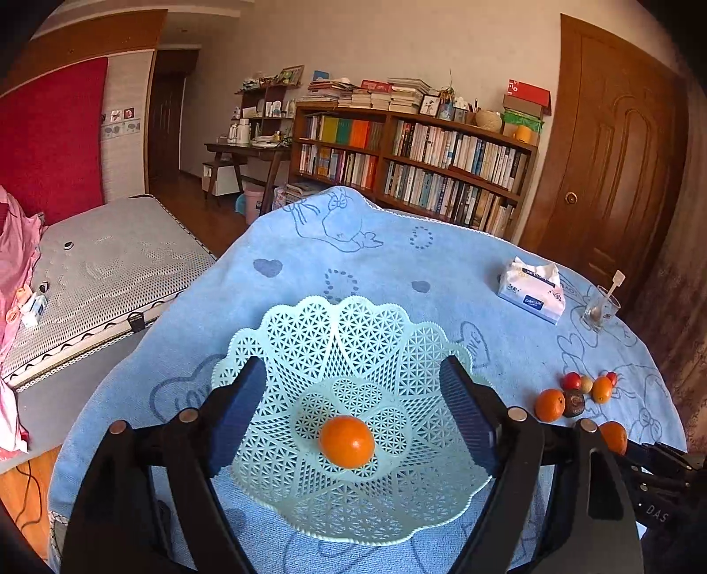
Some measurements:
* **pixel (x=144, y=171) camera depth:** 93.6 in
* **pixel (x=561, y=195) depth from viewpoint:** 41.7 in
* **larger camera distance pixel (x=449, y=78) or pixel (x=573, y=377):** pixel (x=449, y=78)
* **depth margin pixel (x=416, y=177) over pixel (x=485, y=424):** 53.1 in
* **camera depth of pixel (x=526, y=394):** 10.1 in
